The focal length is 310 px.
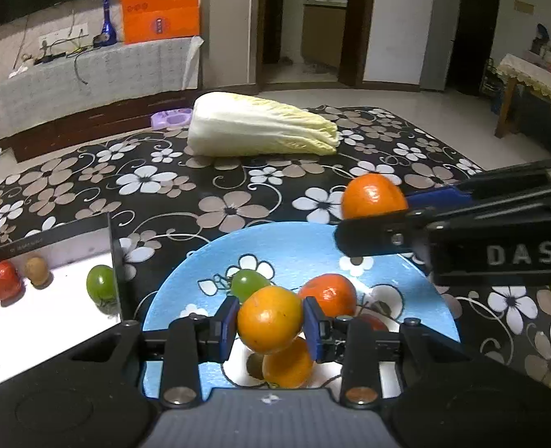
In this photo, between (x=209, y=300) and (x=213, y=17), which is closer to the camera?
(x=209, y=300)

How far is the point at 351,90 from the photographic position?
2.455 m

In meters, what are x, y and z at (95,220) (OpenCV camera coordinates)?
(-0.154, -0.004, 0.232)

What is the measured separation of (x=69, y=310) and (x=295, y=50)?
363.0 cm

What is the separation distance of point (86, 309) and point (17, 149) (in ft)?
5.800

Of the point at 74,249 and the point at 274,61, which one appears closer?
the point at 74,249

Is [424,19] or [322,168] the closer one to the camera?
[322,168]

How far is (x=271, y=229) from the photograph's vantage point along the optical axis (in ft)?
0.807

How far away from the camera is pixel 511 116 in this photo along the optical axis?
2.142 metres

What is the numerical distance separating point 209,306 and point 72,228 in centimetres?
14.1

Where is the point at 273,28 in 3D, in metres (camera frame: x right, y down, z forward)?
(-0.018, -2.098, 2.819)

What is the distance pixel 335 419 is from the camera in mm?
51

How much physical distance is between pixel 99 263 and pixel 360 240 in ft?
0.743

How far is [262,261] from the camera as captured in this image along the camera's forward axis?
9.54 inches

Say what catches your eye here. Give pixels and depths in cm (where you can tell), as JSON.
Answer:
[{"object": "green fruit", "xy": [247, 282], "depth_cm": 20.8}, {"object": "blue flowered plate", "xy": [305, 249], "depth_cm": 24.8}, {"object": "black box", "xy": [115, 254], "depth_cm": 20.8}, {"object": "red fruit", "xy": [373, 322]}]

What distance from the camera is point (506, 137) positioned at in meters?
2.152

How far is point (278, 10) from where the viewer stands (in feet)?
8.962

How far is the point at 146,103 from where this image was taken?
1483mm
